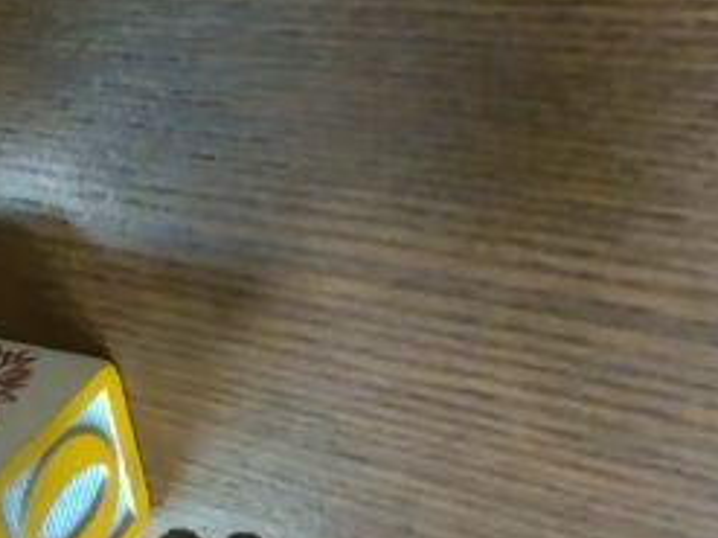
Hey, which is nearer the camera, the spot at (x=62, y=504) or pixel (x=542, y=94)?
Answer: pixel (x=542, y=94)
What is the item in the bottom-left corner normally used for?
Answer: It looks like a toy alphabet block, normally used for stacking and learning letters.
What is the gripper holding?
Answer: Nothing can be seen held in the gripper.
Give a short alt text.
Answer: A block with a yellow-bordered face sits at the lower-left edge of a wood-grain surface.
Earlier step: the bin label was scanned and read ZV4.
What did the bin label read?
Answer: ZV4
